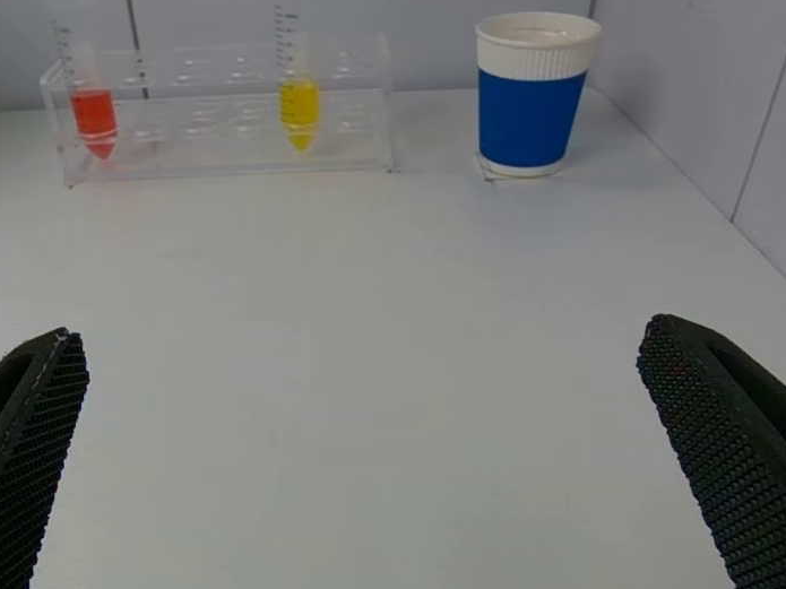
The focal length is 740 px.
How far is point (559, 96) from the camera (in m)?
0.46
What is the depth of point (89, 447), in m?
0.31
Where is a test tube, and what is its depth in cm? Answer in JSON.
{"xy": [293, 19], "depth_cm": 49.5}
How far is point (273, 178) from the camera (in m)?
0.52
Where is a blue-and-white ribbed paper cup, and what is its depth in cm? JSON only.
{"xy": [534, 45], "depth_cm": 43.9}
